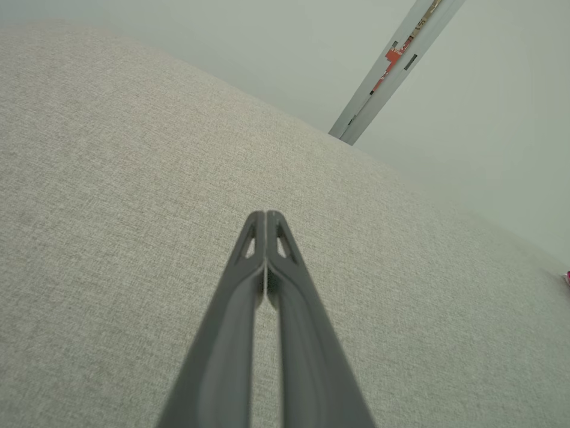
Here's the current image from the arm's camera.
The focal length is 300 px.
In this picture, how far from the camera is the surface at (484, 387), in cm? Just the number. 23.4
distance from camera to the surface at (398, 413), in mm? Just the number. 187
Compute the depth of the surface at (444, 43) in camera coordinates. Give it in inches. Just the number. 24.5
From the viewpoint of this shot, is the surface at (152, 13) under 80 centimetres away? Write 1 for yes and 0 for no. 1
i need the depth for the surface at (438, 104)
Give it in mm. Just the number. 703
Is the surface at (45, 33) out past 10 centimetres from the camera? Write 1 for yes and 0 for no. 1
